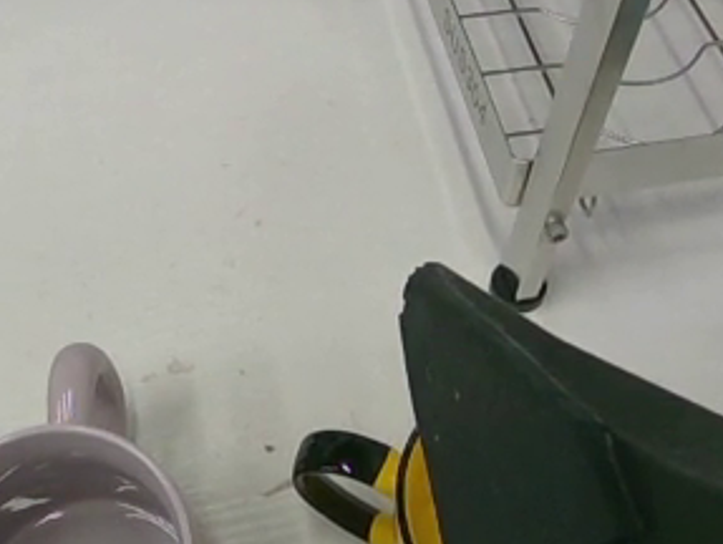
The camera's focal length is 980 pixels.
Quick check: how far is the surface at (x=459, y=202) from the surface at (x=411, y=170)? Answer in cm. 2.8 cm.
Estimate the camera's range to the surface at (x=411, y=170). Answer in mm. 480 mm.
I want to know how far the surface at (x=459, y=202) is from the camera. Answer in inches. 18.5 in.
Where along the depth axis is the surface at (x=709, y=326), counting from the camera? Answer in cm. 44.0 cm.
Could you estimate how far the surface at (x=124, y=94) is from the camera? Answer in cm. 50.2 cm.
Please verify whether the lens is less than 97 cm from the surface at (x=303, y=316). Yes.
